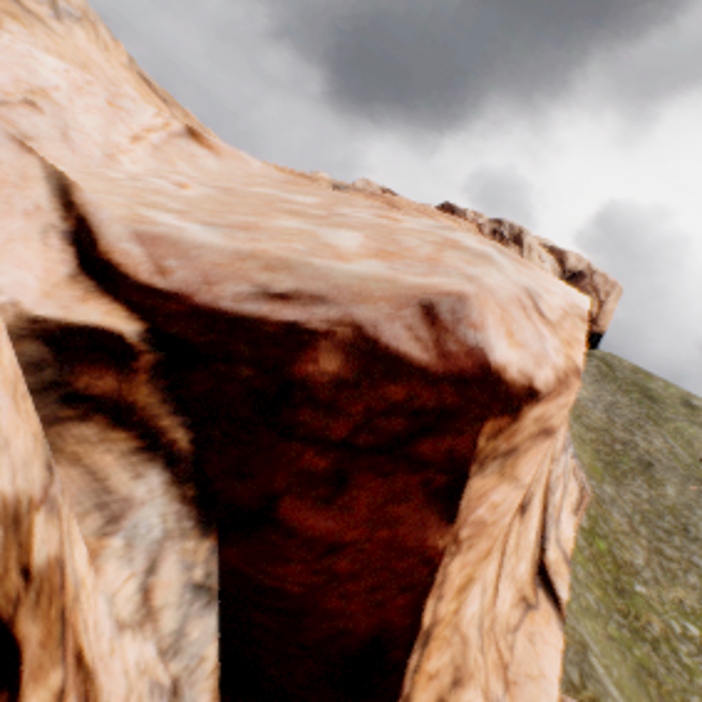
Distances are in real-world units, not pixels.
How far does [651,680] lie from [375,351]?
122ft

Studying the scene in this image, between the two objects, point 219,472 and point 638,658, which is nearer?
point 219,472

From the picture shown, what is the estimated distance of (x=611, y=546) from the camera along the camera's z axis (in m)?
50.1

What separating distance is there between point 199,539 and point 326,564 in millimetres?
1204

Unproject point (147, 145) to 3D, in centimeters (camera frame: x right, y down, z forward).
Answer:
(-266, -270, 1039)

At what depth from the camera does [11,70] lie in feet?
30.6

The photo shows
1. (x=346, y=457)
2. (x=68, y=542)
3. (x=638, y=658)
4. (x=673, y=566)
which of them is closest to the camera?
(x=68, y=542)

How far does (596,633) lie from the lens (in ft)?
119

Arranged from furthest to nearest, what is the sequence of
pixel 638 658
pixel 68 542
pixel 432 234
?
pixel 638 658
pixel 432 234
pixel 68 542

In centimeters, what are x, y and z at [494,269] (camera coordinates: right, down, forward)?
(138, -78, 761)

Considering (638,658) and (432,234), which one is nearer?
(432,234)

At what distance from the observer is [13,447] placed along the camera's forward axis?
418 centimetres

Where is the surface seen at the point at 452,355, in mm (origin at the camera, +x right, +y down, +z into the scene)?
(823, 40, 6398)

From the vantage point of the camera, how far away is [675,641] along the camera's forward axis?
43.8m

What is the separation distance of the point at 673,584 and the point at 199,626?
51536 millimetres

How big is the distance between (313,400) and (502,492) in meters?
2.04

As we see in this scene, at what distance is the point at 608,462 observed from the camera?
6644 centimetres

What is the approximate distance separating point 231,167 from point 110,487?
702cm

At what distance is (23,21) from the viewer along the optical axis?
12.4m

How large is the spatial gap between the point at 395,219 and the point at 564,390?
3236mm

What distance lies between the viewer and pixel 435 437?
6.35 metres

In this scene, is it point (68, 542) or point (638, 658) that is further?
point (638, 658)

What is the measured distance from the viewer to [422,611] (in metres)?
6.94
